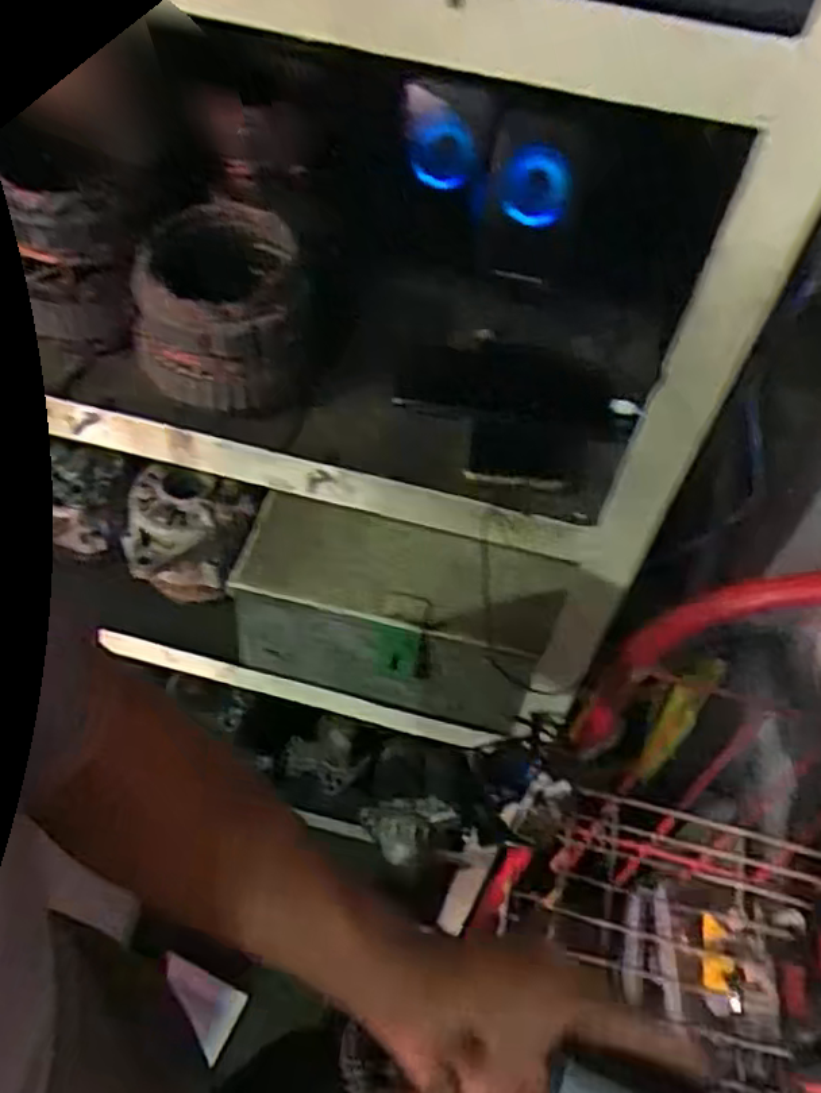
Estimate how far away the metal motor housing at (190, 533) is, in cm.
87.2
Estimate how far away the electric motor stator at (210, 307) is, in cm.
63.4
